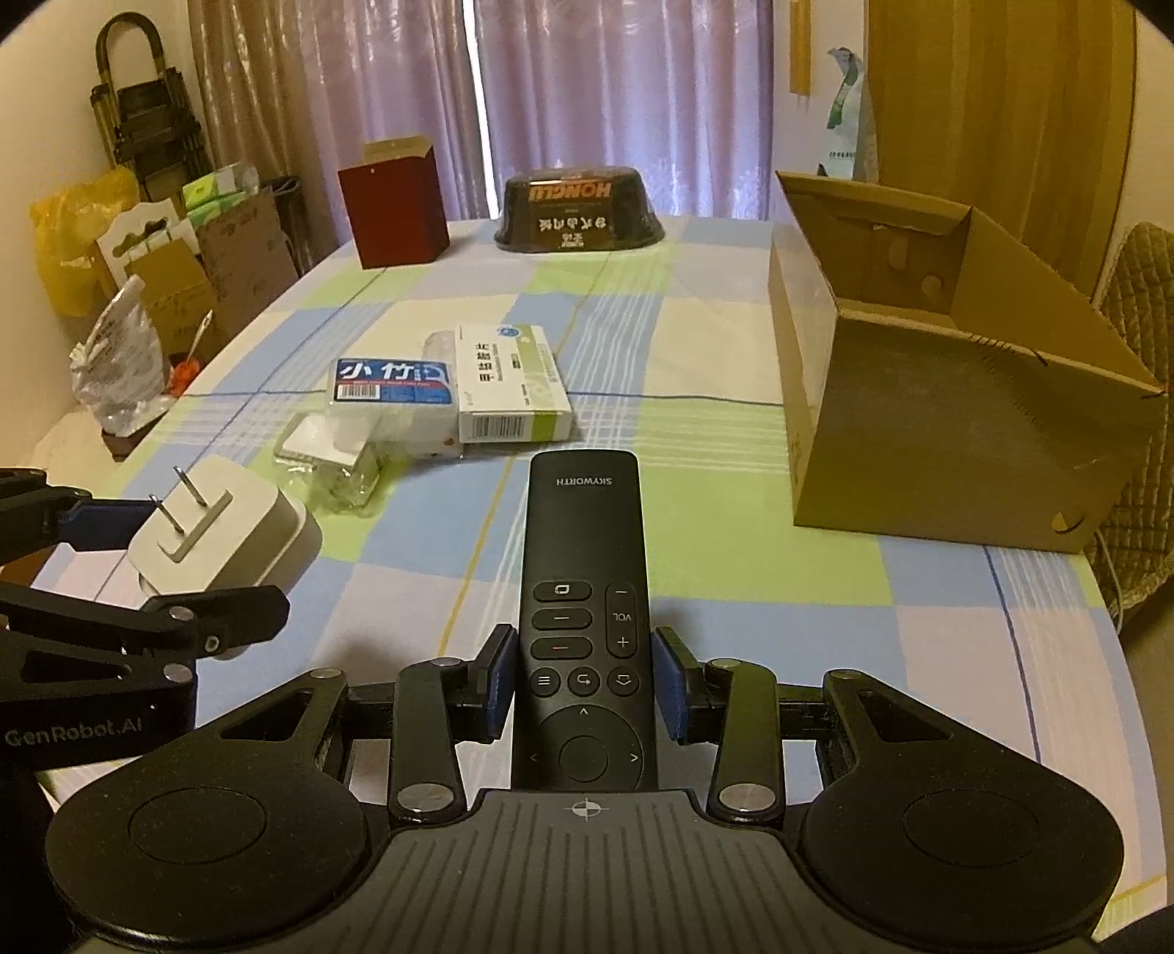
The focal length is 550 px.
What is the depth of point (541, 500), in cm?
17.0
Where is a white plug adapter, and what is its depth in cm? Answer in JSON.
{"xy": [226, 528], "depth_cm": 15.0}
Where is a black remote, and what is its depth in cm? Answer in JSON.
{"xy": [585, 704], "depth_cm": 12.9}
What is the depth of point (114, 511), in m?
0.142
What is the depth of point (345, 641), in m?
0.256
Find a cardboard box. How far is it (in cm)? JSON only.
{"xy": [393, 200], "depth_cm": 55.6}
